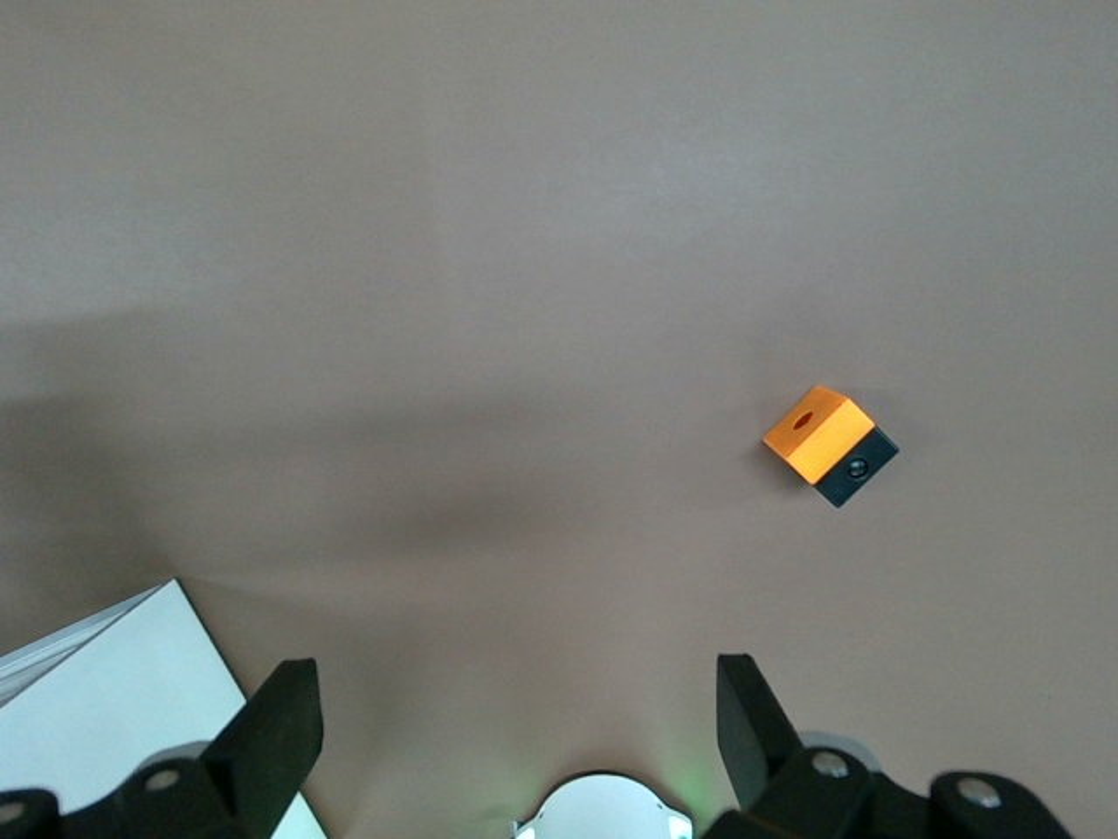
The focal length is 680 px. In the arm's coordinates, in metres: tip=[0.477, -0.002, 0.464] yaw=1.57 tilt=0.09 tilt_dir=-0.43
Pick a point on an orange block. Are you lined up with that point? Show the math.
Orange block: at (825, 427)
Going straight down, the gripper lands at: (564, 388)
Gap right in the picture: about 0.214 m
Gap up in the picture: about -0.024 m
Picture right, in the arm's axes = (cos(yaw), sin(yaw)) = (cos(1.57), sin(1.57)) = (0.001, 1.000)
Picture up, in the arm's axes = (-sin(yaw), cos(yaw)) = (-1.000, 0.001)
Move = gap right * picture right + gap up * picture up = 0.214 * (0.001, 1.000) + (-0.024) * (-1.000, 0.001) = (0.024, 0.214) m
New position = tip + move = (0.477, -0.002) + (0.024, 0.214) = (0.501, 0.212) m
Distance to move = sqrt(0.024^2 + 0.214^2) = 0.215 m
Lined up (within 0.02 m)? 0.215 >= 0.02, so no
